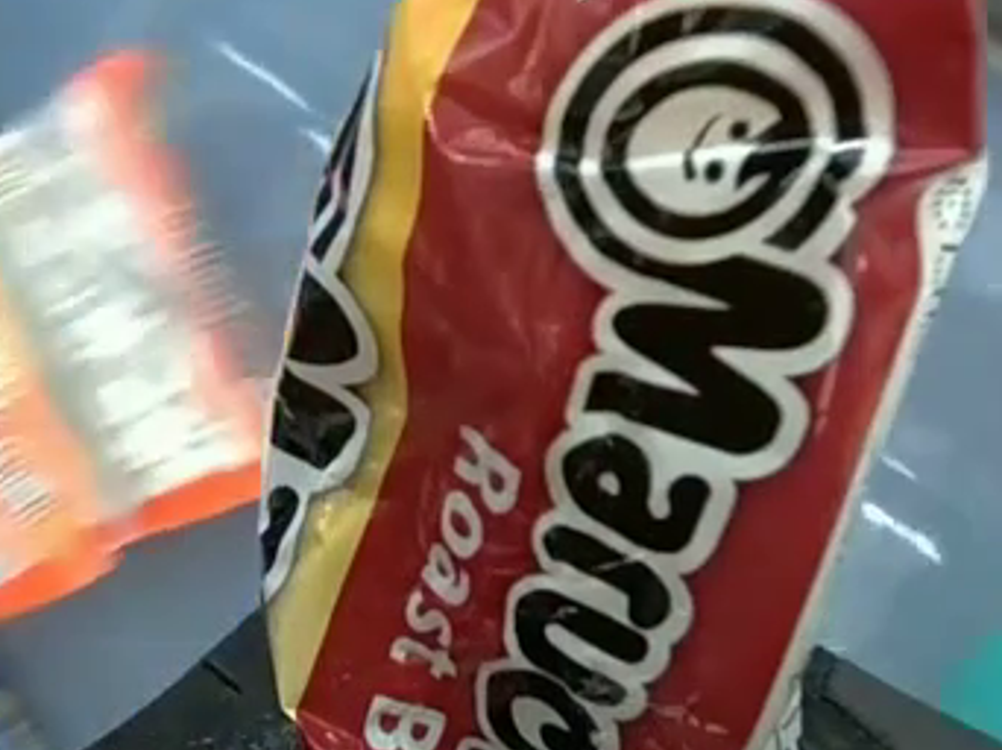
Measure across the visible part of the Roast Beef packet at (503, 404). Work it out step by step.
Real size ≈ 4.1 cm
Edges: (285, 360), (859, 478)
Size in the image = √((859 − 285)² + (478 − 360)²) = 586 px
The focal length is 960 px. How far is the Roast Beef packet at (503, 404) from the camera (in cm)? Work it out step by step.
Depth = focal length × real size / size in the image = 960 × 4.1 / 586 = 6.7 cm
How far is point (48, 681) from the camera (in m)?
0.32
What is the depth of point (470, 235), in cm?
6.4
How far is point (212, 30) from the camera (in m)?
0.31
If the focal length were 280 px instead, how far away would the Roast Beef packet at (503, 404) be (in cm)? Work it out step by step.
Depth = focal length × real size / size in the image = 280 × 4.1 / 586 = 2.0 cm
